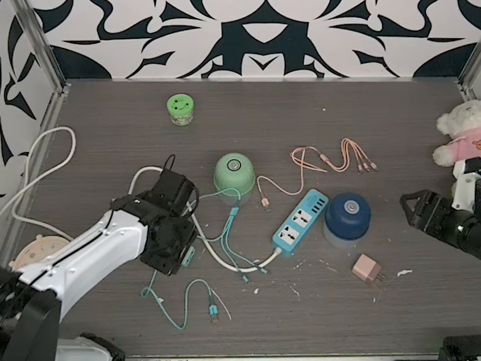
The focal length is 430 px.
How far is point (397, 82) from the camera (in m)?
1.240
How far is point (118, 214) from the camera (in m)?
0.610
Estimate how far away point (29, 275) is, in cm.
46.4
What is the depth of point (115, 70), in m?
1.236
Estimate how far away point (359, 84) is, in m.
1.226
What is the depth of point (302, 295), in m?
0.855
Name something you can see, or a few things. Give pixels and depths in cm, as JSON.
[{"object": "pink charger plug cube", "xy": [366, 268], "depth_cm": 86.5}, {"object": "green lidded round tin", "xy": [181, 107], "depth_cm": 109.9}]
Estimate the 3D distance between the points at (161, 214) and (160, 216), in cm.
1.5
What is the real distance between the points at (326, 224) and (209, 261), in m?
0.252
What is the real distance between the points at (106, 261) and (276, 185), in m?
0.533
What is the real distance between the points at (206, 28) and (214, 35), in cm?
3.0
